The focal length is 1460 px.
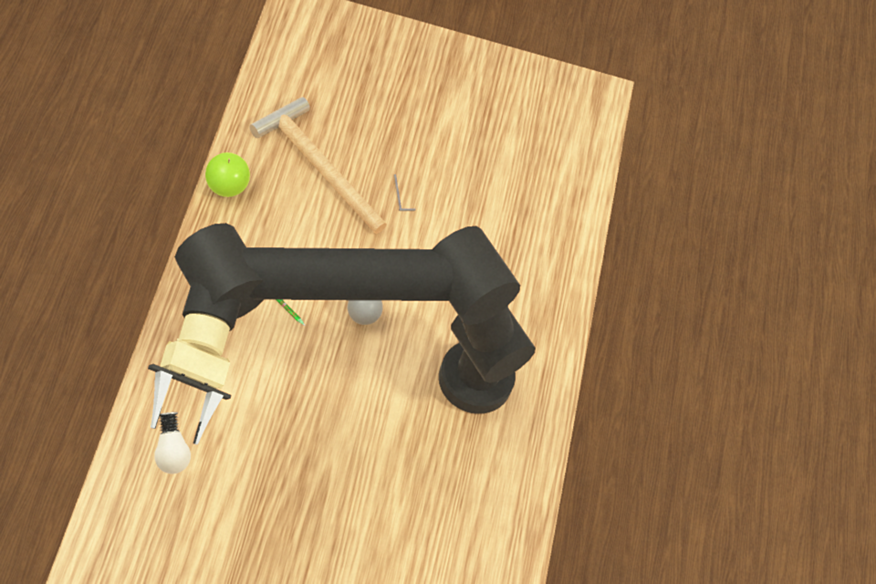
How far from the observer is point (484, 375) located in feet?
7.120

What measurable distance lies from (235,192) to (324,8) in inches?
18.58

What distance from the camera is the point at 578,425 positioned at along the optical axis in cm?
321.3

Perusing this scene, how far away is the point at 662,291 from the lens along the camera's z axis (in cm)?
344.1

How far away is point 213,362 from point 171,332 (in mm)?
401

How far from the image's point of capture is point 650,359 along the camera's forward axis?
3.337 meters

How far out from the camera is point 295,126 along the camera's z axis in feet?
8.177

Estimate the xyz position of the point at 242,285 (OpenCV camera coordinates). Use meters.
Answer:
(-0.254, -0.009, 1.891)

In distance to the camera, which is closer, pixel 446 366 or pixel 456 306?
pixel 456 306

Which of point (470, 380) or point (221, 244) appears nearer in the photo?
point (221, 244)

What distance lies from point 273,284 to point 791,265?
195.8 centimetres

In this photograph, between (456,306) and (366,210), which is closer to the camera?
(456,306)

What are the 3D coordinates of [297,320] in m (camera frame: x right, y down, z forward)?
(-0.224, 0.046, 2.318)

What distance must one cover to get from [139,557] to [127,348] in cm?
109.7

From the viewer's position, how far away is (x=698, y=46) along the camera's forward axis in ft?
12.719

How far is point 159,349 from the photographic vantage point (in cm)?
225.4

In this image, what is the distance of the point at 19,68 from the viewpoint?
344.6cm

